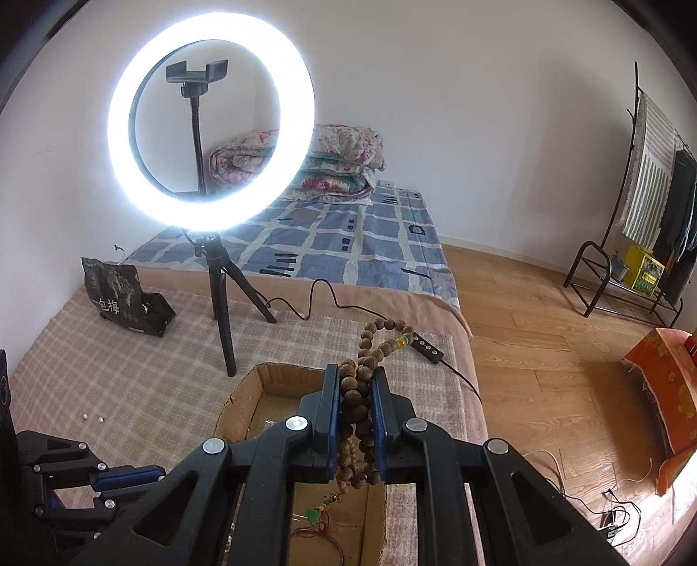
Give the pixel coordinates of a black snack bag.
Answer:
(118, 290)

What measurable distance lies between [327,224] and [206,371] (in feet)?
2.121

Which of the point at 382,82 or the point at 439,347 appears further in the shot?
the point at 382,82

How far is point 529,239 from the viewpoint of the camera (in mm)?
1462

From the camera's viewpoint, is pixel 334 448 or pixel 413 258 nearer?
pixel 334 448

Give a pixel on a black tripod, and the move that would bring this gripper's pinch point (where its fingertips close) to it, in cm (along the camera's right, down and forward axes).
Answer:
(218, 279), offset (-18.2, -6.9, 20.7)

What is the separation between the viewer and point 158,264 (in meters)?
0.611

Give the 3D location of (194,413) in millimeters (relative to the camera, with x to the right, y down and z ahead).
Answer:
(-215, 153, 303)

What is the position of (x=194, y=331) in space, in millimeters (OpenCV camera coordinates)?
(-280, 51, 423)

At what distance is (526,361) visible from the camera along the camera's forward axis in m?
0.856

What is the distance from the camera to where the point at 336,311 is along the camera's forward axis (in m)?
0.497

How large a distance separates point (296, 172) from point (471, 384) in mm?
389

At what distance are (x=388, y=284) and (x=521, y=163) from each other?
1.341 metres

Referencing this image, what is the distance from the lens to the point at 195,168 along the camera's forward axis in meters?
0.914

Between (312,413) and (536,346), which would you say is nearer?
(312,413)

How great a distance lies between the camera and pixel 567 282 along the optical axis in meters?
1.331

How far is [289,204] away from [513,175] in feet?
4.219

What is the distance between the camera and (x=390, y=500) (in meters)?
0.242

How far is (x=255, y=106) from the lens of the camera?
1169mm
